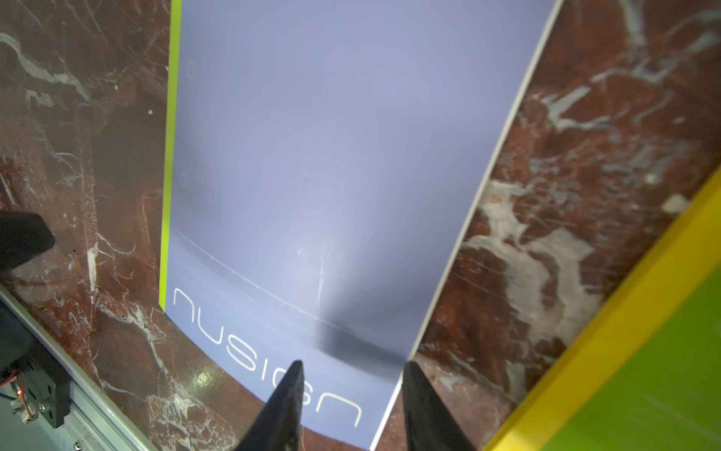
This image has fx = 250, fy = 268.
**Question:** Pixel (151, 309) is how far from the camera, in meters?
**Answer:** 0.172

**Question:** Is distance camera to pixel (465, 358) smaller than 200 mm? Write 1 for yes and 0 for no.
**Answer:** 1

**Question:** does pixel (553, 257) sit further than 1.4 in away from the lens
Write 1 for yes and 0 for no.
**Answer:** 1

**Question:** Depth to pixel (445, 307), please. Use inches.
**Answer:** 3.9

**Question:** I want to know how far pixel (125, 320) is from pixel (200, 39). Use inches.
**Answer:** 7.5

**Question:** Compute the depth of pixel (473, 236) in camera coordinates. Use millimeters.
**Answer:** 90

